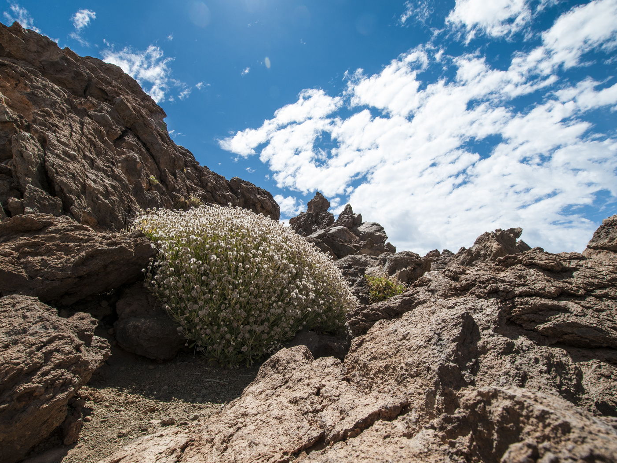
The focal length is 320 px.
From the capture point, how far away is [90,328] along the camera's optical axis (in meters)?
3.95

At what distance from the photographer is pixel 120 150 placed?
42.0 ft

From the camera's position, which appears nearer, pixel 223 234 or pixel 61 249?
pixel 61 249

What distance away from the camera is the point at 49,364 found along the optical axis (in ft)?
10.2

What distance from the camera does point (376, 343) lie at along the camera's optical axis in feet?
11.1

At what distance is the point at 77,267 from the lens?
4737 mm

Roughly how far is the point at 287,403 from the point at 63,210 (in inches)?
293

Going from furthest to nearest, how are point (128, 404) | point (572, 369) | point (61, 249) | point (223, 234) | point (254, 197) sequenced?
point (254, 197) → point (223, 234) → point (61, 249) → point (128, 404) → point (572, 369)

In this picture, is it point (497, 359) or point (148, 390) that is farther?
point (148, 390)

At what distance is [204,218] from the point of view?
22.4 ft

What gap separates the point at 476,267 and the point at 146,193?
1199cm

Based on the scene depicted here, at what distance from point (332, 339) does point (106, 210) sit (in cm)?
696

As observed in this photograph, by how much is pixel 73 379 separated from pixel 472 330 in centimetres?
392

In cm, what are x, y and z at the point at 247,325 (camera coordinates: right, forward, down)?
(-101, 522, 154)

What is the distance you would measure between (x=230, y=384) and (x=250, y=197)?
20990mm

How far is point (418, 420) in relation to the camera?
2.14 metres

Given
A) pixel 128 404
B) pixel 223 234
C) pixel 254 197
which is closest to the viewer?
pixel 128 404

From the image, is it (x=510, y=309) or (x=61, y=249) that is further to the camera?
(x=61, y=249)

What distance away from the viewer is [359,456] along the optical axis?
1939mm

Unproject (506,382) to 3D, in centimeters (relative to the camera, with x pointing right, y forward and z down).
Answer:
(145, 237, 111)

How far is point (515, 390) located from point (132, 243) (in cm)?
556

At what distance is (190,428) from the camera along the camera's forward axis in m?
3.09

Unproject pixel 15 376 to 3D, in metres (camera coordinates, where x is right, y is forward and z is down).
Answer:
(-2.69, 2.90, 1.33)
